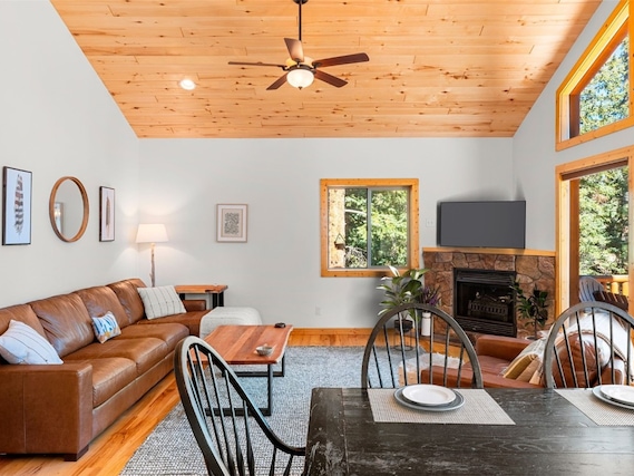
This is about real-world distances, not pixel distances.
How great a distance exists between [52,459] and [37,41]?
3.41 meters

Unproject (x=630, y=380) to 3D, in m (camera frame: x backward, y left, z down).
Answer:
(-2.05, -1.58, 0.72)

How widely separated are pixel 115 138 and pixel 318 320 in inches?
139

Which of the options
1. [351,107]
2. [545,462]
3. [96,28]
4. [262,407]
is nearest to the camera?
[545,462]

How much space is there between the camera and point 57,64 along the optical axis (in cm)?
389

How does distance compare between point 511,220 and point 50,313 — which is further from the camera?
point 511,220

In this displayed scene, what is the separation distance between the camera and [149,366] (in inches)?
136

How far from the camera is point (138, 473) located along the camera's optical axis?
7.73 ft

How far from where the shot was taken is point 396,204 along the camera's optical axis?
229 inches

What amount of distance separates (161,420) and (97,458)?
0.55 m

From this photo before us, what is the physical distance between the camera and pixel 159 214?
5.73m

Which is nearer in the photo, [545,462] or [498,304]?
[545,462]

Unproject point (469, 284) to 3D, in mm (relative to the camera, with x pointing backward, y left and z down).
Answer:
(-5335, -2000, 613)

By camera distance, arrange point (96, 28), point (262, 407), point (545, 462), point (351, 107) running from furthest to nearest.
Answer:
1. point (351, 107)
2. point (96, 28)
3. point (262, 407)
4. point (545, 462)

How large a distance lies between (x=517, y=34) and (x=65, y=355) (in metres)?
5.03

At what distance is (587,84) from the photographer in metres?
4.24

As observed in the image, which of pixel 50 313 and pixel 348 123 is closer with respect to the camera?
pixel 50 313

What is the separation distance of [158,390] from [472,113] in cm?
471

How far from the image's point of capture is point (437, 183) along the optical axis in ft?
18.4

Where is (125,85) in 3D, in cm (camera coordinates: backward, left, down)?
(-473, 222, -177)

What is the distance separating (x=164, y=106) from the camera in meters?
5.07

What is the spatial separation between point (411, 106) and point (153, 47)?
117 inches

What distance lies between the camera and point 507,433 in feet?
4.17
